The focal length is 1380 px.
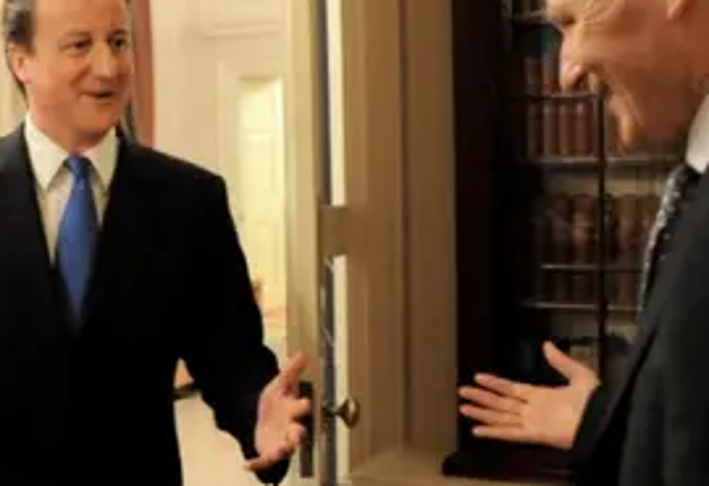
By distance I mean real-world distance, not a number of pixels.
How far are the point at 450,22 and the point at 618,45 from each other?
1.55 m

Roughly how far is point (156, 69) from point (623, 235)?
5.58 meters

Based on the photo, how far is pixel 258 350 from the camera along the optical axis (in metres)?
2.07

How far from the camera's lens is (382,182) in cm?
240

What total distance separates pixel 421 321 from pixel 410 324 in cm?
3

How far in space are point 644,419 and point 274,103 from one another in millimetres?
7382

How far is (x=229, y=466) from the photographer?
20.3 feet

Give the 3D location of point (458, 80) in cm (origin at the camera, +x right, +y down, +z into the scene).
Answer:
(19, -30, 259)

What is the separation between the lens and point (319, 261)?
207cm

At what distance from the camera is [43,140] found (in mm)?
2029

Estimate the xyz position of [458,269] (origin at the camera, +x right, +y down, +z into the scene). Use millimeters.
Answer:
(191, 50, 2587)

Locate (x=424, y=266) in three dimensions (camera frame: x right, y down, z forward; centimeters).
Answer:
(13, 4, 253)

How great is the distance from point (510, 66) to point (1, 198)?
104 cm

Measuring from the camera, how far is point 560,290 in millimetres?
2618

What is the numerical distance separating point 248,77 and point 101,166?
19.9ft

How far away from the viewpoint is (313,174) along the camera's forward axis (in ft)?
6.70

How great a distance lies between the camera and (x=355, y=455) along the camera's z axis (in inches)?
95.1

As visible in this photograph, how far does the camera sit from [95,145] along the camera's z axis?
2.03m
